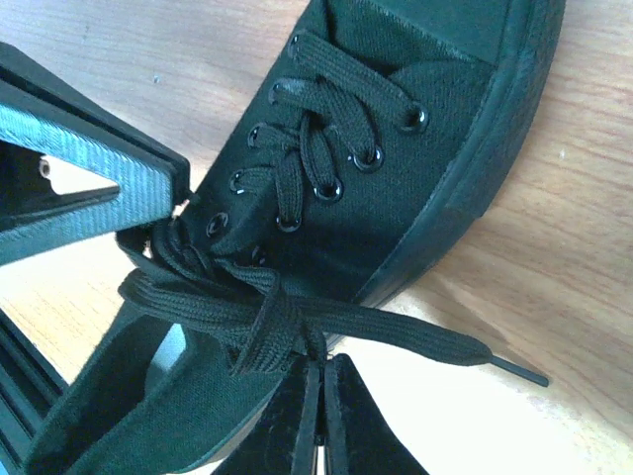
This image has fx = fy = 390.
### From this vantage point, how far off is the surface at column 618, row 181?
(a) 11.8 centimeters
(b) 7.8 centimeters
(a) 11.8 centimeters

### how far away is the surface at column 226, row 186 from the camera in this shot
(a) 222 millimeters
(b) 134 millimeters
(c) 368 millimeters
(b) 134 millimeters

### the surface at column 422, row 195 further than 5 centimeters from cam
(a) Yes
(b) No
(a) Yes

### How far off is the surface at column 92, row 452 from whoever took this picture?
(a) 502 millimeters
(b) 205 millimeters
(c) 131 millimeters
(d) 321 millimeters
(c) 131 millimeters

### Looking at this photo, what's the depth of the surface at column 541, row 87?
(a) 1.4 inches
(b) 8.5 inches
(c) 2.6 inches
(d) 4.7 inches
(d) 4.7 inches

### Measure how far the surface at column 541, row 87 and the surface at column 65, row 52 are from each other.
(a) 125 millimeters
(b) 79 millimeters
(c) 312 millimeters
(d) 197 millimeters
(c) 312 millimeters

